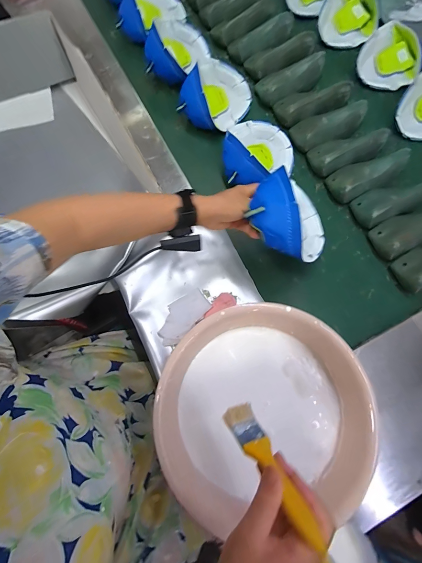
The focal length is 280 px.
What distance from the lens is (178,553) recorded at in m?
0.468

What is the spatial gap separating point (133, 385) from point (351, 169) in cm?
69.3

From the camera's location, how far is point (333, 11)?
2.716 feet

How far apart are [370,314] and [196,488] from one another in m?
0.468

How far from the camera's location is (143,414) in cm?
51.6

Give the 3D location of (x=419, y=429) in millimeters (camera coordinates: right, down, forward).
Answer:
(380, 268, 510)

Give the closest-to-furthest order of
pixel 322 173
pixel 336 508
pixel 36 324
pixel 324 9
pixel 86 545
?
pixel 86 545 < pixel 336 508 < pixel 36 324 < pixel 322 173 < pixel 324 9

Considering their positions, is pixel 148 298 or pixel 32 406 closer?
pixel 32 406

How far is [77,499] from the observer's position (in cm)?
25.4

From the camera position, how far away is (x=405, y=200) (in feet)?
2.064

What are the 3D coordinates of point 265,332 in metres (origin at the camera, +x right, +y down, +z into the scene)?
(0.097, 0.089, 0.493)

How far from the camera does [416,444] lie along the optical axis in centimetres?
50.2

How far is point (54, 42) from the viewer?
68.4 centimetres

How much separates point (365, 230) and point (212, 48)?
723 mm

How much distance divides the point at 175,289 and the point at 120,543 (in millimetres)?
413

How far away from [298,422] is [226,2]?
113.6 cm

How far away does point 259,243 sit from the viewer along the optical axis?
0.634 metres

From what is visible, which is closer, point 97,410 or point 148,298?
point 97,410

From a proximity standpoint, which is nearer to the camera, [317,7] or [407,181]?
[407,181]

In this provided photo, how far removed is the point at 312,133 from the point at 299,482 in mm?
726

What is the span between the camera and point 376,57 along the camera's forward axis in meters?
0.787

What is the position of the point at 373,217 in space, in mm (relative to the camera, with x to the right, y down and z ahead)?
(366, -144, 634)

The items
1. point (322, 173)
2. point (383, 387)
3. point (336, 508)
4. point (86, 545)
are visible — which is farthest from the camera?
point (322, 173)
